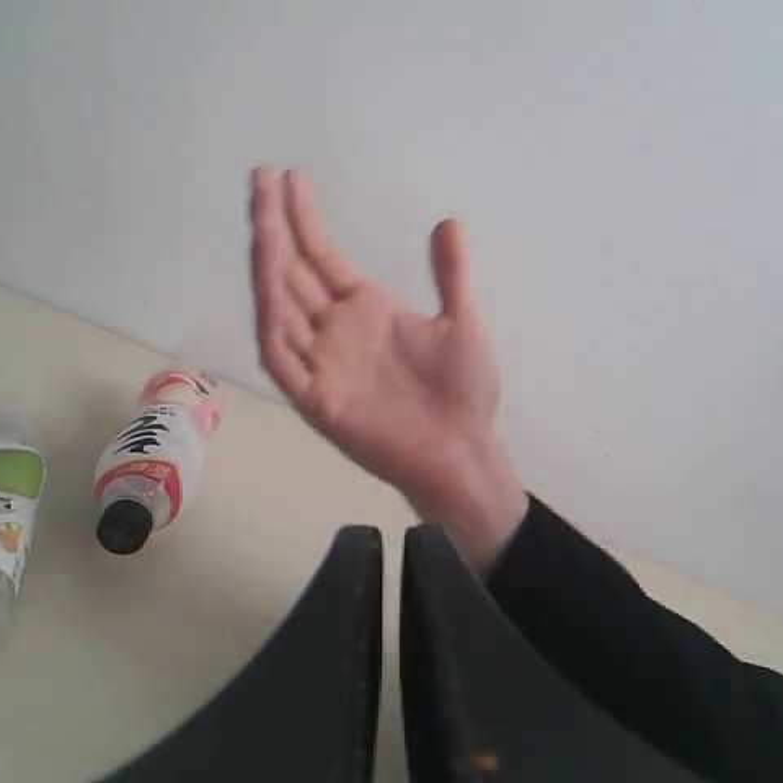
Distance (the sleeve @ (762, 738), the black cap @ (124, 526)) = 35.2 cm
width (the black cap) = 3.0 cm
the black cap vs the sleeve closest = the sleeve
